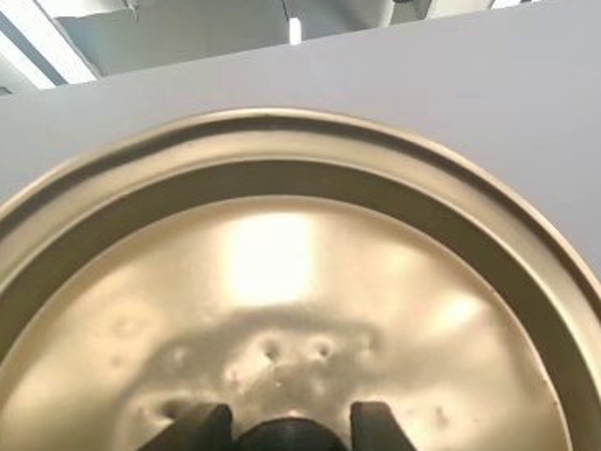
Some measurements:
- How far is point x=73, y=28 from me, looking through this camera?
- about 2987 millimeters
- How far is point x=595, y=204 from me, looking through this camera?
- about 398 millimeters
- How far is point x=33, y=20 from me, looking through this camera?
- about 2504 millimeters
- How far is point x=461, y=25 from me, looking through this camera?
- about 478 millimeters
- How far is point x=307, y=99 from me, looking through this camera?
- about 454 millimeters
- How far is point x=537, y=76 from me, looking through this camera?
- about 448 millimeters
